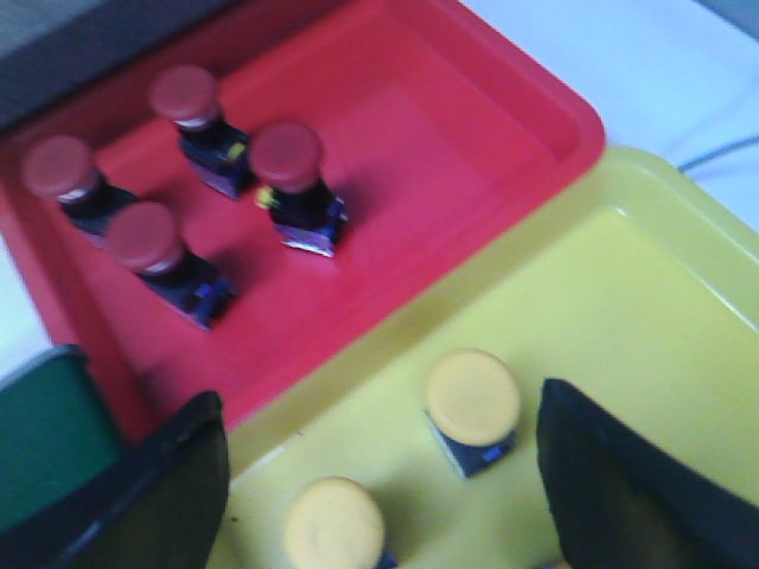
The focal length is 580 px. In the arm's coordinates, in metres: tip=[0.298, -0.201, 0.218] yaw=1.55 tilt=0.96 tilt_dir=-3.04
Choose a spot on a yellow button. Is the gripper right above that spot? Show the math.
Yellow button: at (472, 396)
Where the gripper would land: (465, 562)
Offset right in the picture ≈ 0.015 m
Offset up in the picture ≈ 0.049 m
Picture right, in the arm's axes = (cos(yaw), sin(yaw)) = (cos(1.55), sin(1.55)) = (0.021, 1.000)
Picture up, in the arm's axes = (-sin(yaw), cos(yaw)) = (-1.000, 0.021)
Move = offset right * picture right + offset up * picture up = 0.015 * (0.021, 1.000) + 0.049 * (-1.000, 0.021) = (-0.049, 0.016) m
Goal = tip + move = (0.298, -0.201) + (-0.049, 0.016) = (0.249, -0.185) m
Distance to move = sqrt((-0.049)^2 + 0.016^2) = 0.052 m
Lined up (within 0.02 m)? 0.052 >= 0.02, so no
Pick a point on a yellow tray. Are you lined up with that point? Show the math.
Yellow tray: at (620, 293)
Where the gripper would land: (465, 562)
Offset right in the picture ≈ 0.103 m
Offset up in the picture ≈ 0.132 m
Picture right, in the arm's axes = (cos(yaw), sin(yaw)) = (cos(1.55), sin(1.55)) = (0.021, 1.000)
Picture up, in the arm's axes = (-sin(yaw), cos(yaw)) = (-1.000, 0.021)
Move = offset right * picture right + offset up * picture up = 0.103 * (0.021, 1.000) + 0.132 * (-1.000, 0.021) = (-0.130, 0.106) m
Goal = tip + move = (0.298, -0.201) + (-0.130, 0.106) = (0.168, -0.095) m
Distance to move = sqrt((-0.130)^2 + 0.106^2) = 0.168 m
Lined up (within 0.02 m)? 0.168 >= 0.02, so no
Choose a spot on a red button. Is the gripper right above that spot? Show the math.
Red button: at (286, 151)
Where the gripper would land: (465, 562)
Offset right in the picture ≈ -0.067 m
Offset up in the picture ≈ 0.188 m
Picture right, in the arm's axes = (cos(yaw), sin(yaw)) = (cos(1.55), sin(1.55)) = (0.021, 1.000)
Picture up, in the arm's axes = (-sin(yaw), cos(yaw)) = (-1.000, 0.021)
Move = offset right * picture right + offset up * picture up = -0.067 * (0.021, 1.000) + 0.188 * (-1.000, 0.021) = (-0.189, -0.063) m
Goal = tip + move = (0.298, -0.201) + (-0.189, -0.063) = (0.109, -0.264) m
Distance to move = sqrt((-0.189)^2 + (-0.063)^2) = 0.199 m
Lined up (within 0.02 m)? 0.199 >= 0.02, so no
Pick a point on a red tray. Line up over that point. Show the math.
Red tray: at (448, 135)
Where the gripper would land: (465, 562)
Offset right in the picture ≈ 0.019 m (measured parallel to the ground, though from here the point appears left of the landing spot)
Offset up in the picture ≈ 0.259 m
Picture right, in the arm's axes = (cos(yaw), sin(yaw)) = (cos(1.55), sin(1.55)) = (0.021, 1.000)
Picture up, in the arm's axes = (-sin(yaw), cos(yaw)) = (-1.000, 0.021)
Move = offset right * picture right + offset up * picture up = 0.019 * (0.021, 1.000) + 0.259 * (-1.000, 0.021) = (-0.259, 0.024) m
Goal = tip + move = (0.298, -0.201) + (-0.259, 0.024) = (0.039, -0.177) m
Distance to move = sqrt((-0.259)^2 + 0.024^2) = 0.260 m
Lined up before moving (within 0.02 m)? 0.260 >= 0.02, so no
